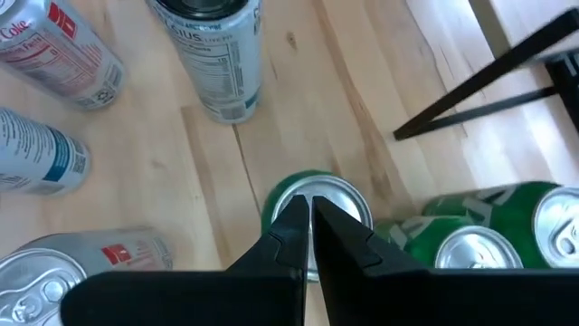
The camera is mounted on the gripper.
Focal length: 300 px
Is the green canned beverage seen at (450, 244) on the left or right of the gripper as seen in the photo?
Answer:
right
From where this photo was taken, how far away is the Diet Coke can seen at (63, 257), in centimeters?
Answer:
14.2 centimeters
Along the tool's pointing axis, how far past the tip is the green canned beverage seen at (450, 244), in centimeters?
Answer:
3.8 centimeters
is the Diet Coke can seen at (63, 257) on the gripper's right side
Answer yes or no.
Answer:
no
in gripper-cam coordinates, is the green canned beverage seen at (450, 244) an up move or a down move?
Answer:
down
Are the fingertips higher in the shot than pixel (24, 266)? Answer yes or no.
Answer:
yes
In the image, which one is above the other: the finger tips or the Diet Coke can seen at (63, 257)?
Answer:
the finger tips
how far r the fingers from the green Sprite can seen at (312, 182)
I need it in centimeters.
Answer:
4.9 centimeters
